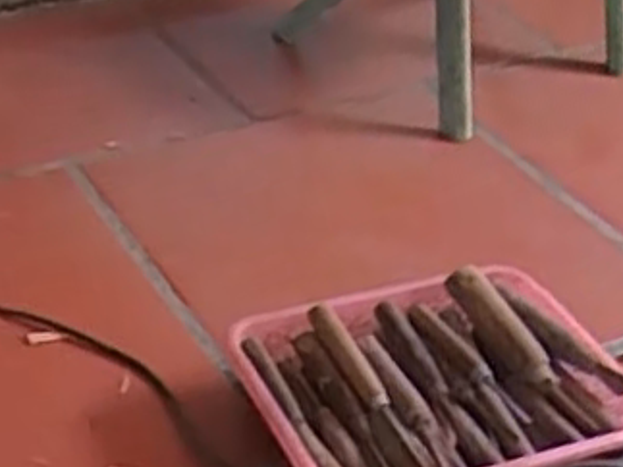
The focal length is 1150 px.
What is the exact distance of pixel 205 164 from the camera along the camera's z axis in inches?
51.93

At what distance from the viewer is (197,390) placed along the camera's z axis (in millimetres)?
1065

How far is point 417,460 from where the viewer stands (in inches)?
37.17

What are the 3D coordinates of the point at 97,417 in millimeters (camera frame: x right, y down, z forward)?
(-188, 162, 993)

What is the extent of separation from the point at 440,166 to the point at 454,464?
506mm

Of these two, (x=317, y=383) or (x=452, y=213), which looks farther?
(x=452, y=213)

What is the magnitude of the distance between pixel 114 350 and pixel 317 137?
0.43 m

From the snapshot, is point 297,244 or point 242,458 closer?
point 242,458

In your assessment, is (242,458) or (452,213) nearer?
(242,458)

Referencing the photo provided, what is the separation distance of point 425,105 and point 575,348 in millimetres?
520

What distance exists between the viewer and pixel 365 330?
1067mm

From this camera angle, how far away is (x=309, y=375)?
3.324ft

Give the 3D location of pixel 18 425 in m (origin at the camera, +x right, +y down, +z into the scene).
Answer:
(-0.255, 0.167, 0.976)

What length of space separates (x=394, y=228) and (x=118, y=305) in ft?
1.09

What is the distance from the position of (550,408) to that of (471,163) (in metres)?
0.45

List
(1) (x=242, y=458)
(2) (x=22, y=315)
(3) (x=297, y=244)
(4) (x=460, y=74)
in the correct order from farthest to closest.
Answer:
(4) (x=460, y=74) → (3) (x=297, y=244) → (2) (x=22, y=315) → (1) (x=242, y=458)

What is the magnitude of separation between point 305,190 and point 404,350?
12.67 inches

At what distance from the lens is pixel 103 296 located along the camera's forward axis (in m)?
1.12

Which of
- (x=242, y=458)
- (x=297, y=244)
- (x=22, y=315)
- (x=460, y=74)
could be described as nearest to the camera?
(x=242, y=458)

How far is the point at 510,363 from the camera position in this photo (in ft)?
3.48

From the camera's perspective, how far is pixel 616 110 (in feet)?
5.27

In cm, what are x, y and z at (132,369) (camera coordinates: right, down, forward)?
(-17.0, 12.9, 107.8)

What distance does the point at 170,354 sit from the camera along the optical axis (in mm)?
1092
